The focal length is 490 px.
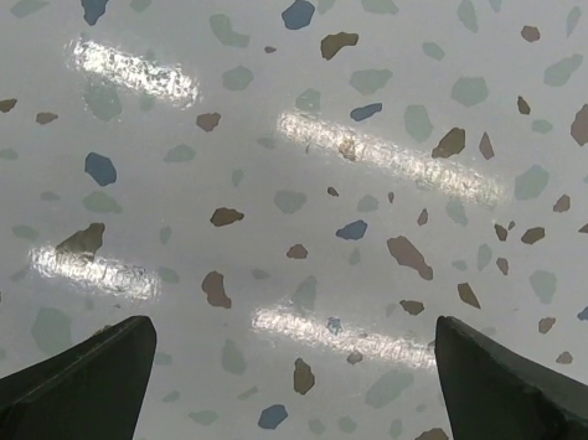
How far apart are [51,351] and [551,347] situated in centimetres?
25.8

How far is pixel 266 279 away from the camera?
0.236 metres

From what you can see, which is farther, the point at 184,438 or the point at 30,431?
the point at 184,438

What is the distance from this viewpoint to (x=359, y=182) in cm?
23.7

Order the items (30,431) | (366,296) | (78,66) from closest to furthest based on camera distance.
(30,431)
(78,66)
(366,296)

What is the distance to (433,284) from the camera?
9.66 inches

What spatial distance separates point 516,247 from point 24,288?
0.796 ft

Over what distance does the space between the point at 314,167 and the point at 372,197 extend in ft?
0.106

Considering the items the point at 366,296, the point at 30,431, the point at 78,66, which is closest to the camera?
the point at 30,431

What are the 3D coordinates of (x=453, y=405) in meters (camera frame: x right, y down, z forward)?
(0.043, 0.051, 0.126)

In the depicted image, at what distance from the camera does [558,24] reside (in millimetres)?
241

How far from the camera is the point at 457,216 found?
24.4 centimetres

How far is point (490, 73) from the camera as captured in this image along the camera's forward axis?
239mm

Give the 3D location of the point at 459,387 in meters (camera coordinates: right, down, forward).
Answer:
(0.043, 0.043, 0.120)

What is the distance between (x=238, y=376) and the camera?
238 mm

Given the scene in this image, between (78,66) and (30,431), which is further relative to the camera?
(78,66)

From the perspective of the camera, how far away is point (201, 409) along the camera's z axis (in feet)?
0.780

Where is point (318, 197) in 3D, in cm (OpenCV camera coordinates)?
(1.2, -1.1, 23.5)

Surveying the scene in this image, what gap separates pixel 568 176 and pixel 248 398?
203 millimetres

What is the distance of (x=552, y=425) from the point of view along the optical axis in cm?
7.3

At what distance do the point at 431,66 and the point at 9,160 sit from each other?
198 millimetres

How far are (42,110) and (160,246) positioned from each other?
7.7 cm
